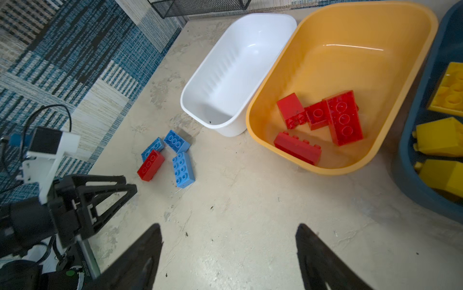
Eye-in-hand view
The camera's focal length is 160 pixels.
Prompt: On which side should I place a label so it stays clear of the blue lego at (156, 146), right or left?
Response: right

Prompt: In the camera view, which side of the blue brick at (182, 163), right or left, faces toward the gripper?
Response: right

Prompt: Say the blue lego at (156, 146) is blown rightward. Does it drift toward the edge or the middle of the image?
Response: the middle

